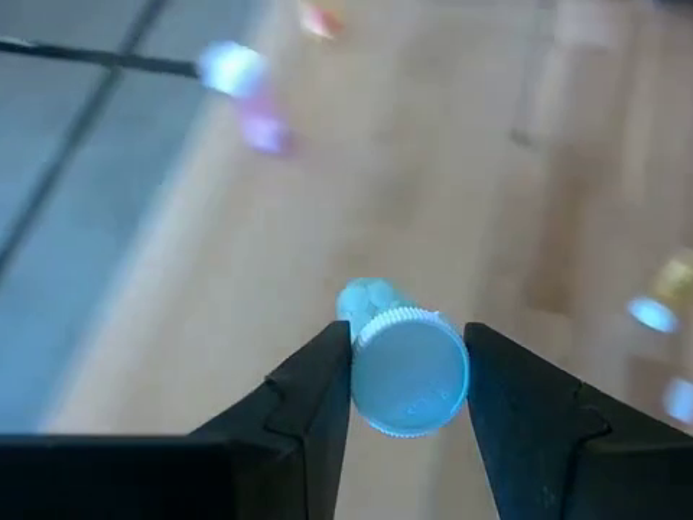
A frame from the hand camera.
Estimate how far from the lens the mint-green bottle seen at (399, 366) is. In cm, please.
approx. 9.2 cm
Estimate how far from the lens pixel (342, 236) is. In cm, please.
approx. 25.3 cm
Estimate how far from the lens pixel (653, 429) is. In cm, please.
approx. 5.8 cm
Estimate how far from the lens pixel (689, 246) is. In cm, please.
approx. 35.5 cm
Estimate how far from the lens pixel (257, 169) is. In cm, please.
approx. 28.2 cm
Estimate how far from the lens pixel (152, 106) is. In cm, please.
approx. 172.2 cm
